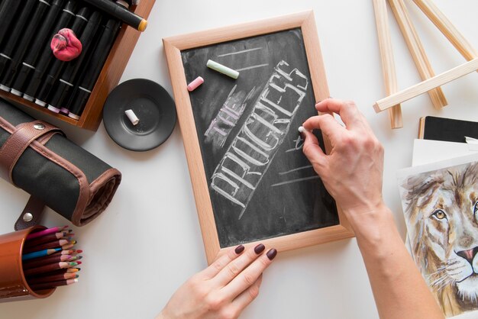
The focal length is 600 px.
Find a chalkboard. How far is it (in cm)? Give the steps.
Location: (253, 133)
Endpoints: (234, 27), (282, 247)
Size in pixels = √((282 - 234)² + (247 - 27)²) = 225 px
True size ≈ 30.6 cm
Distance from the camera = focal length · true size / size in pixels = 600 · 30.6 / 225 = 81.6 cm
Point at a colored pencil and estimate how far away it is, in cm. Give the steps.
Location: (50, 268)
Endpoints: (24, 272), (80, 262)
Size in pixels = √((80 - 24)² + (272 - 262)²) = 57 px
True size ≈ 7.4 cm
Distance from the camera = focal length · true size / size in pixels = 600 · 7.4 / 57 = 77.9 cm
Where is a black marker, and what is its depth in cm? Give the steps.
Location: (75, 65)
Endpoints: (53, 111), (99, 12)
Size in pixels = √((99 - 53)² + (111 - 12)²) = 109 px
True size ≈ 13.5 cm
Distance from the camera = focal length · true size / size in pixels = 600 · 13.5 / 109 = 74.3 cm
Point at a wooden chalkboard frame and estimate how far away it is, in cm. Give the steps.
Location: (192, 134)
Endpoints: (234, 27), (254, 244)
Size in pixels = √((254 - 234)² + (244 - 27)²) = 218 px
True size ≈ 29.4 cm
Distance from the camera = focal length · true size / size in pixels = 600 · 29.4 / 218 = 80.9 cm
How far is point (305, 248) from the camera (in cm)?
84.4
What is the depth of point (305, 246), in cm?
82.3
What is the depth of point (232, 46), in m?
0.82
